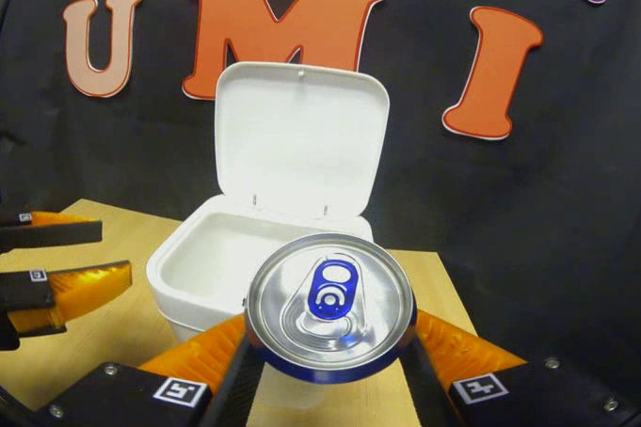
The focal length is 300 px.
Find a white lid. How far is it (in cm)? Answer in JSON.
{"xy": [300, 114], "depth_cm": 31.1}
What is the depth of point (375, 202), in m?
0.53
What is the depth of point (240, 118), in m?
0.32
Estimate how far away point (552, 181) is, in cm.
47.9
